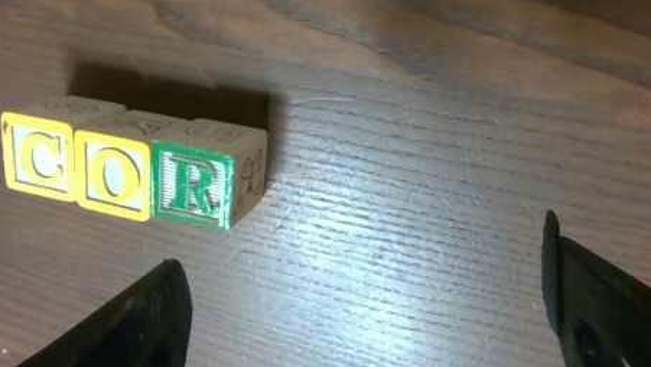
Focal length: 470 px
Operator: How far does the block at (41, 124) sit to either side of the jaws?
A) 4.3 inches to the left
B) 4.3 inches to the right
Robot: A
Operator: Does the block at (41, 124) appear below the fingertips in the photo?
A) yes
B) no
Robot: B
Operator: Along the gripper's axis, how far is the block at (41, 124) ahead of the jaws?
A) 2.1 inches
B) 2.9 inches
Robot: B
